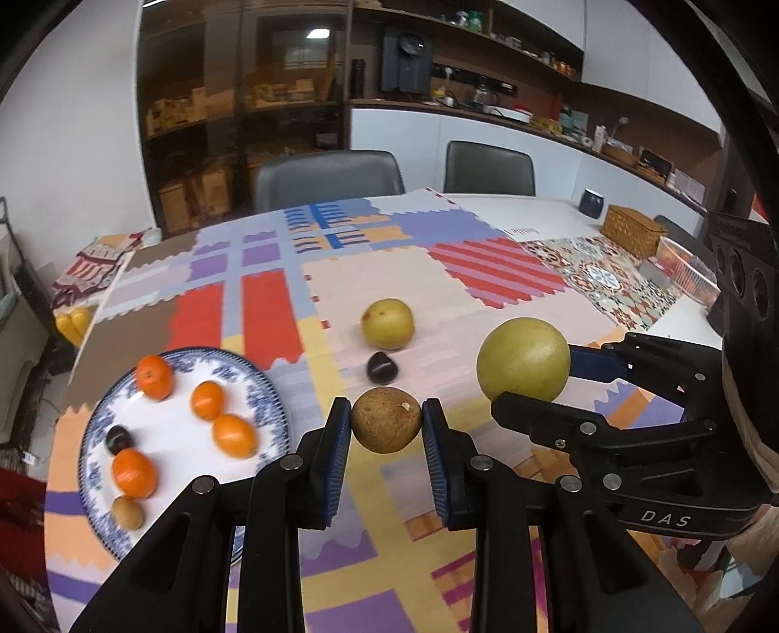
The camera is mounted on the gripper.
the small brown fruit seen at [386, 420] distance to camera	10.7 centimeters
proximity winner the patchwork cloth vs the wicker basket	The patchwork cloth
d(the blue-and-white plate seen at [262, 390], the small brown fruit seen at [386, 420])	16.1 centimeters
the dark plum-like fruit seen at [381, 366] or the desk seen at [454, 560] nearer camera	The desk
width (the dark plum-like fruit seen at [381, 366])	2.7 centimeters
